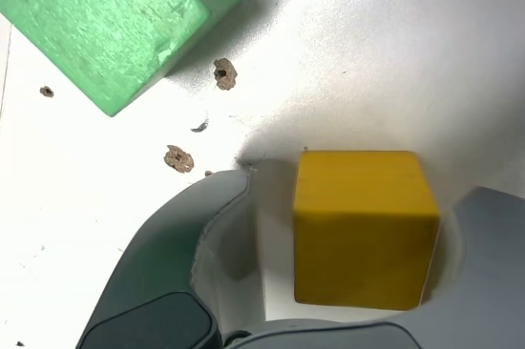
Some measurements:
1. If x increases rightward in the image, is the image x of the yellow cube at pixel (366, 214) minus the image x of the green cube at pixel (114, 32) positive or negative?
Positive.
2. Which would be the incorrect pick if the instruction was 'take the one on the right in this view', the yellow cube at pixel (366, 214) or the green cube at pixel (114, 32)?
The green cube.
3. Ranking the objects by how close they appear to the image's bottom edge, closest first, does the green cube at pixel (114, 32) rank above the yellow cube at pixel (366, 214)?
No.
